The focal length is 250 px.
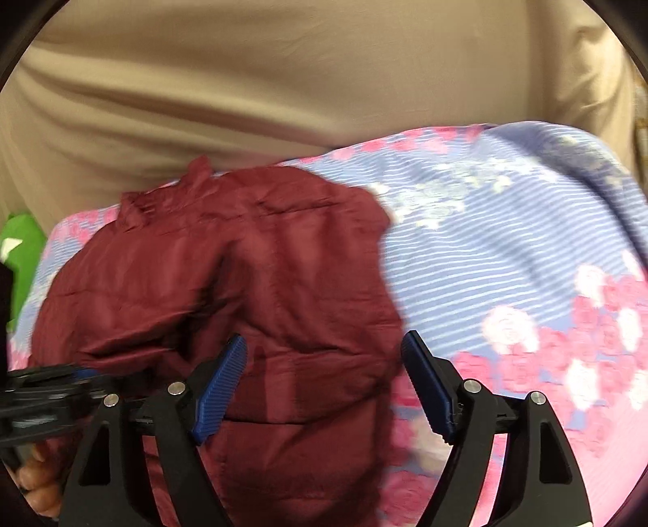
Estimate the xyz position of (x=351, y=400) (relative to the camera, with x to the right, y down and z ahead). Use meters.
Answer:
(0.015, 0.067, 0.128)

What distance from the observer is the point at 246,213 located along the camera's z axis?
189mm

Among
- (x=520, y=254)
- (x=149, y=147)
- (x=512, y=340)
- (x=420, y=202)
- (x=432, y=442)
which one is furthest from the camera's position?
(x=149, y=147)

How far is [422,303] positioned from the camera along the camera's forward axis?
0.168 metres

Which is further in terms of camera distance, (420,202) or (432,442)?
(420,202)

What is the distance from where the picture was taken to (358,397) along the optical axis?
12.8 centimetres

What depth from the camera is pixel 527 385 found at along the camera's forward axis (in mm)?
111

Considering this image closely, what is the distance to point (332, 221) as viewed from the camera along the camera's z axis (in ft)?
0.569

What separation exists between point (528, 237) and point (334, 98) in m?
0.261

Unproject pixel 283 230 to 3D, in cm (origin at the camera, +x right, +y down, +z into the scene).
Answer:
(-2.8, -3.3, 17.4)

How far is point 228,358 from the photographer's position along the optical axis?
94 mm

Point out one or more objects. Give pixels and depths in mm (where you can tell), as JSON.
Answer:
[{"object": "beige curtain", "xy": [304, 73], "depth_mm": 224}, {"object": "green cushion", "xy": [20, 247]}]

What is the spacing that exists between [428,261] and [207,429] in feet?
0.596

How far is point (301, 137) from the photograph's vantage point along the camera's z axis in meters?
0.297

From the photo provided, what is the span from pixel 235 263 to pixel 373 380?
0.112 metres

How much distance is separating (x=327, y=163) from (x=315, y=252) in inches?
7.12

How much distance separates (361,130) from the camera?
29.2 centimetres
